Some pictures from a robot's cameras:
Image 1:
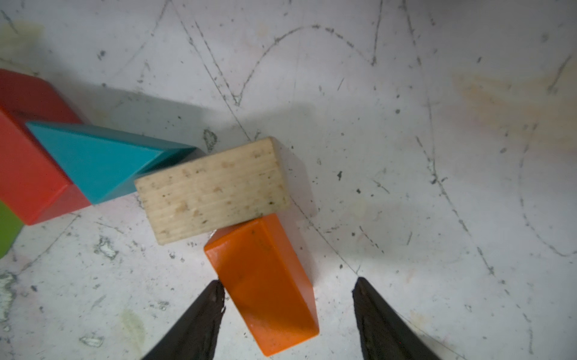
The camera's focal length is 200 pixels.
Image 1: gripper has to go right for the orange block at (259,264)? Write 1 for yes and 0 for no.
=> 0
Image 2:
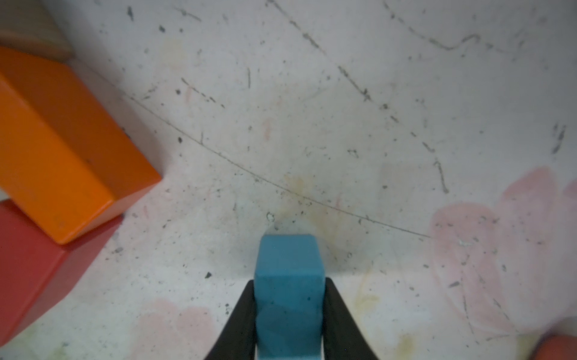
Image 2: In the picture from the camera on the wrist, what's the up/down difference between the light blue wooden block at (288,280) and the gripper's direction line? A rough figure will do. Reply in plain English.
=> Just 19 millimeters up.
